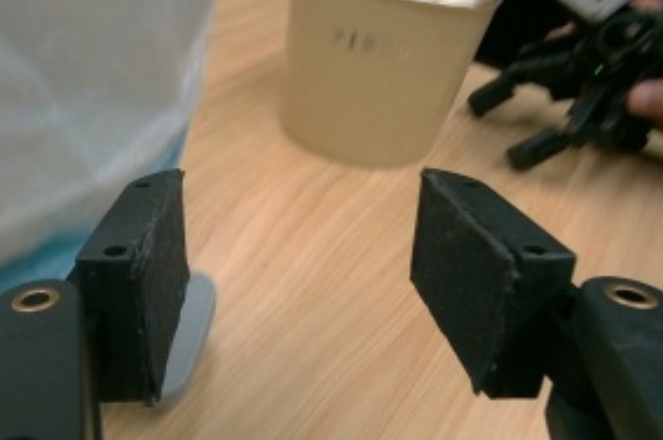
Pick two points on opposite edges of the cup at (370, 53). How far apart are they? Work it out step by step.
Actual size: about 12.6 cm
Edge pixels: (286, 49), (471, 58)
Size in pixels = sqrt((471 - 286)^2 + (58 - 49)^2) = 185 px
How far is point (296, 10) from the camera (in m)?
0.343
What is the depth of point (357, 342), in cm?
27.1
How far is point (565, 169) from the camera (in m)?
0.419
